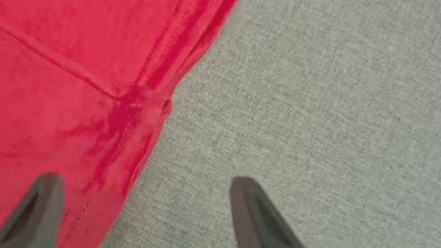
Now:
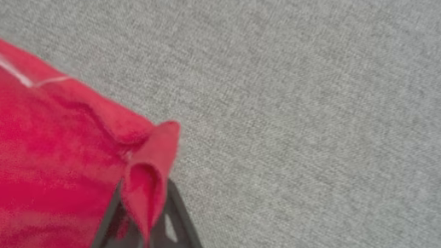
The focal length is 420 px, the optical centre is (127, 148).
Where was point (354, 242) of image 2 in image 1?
out of view
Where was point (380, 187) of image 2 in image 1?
out of view
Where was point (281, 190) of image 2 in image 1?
out of view
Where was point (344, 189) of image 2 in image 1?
out of view
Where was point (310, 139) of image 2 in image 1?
out of view
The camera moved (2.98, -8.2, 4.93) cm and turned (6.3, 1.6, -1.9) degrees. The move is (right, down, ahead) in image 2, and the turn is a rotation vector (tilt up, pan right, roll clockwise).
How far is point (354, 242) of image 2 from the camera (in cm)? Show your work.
Same point in image 1: out of view, so can't triangulate
Estimated depth ≈ 15.4 cm
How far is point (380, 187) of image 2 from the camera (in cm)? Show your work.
Same point in image 1: out of view, so can't triangulate
Estimated depth ≈ 16.0 cm
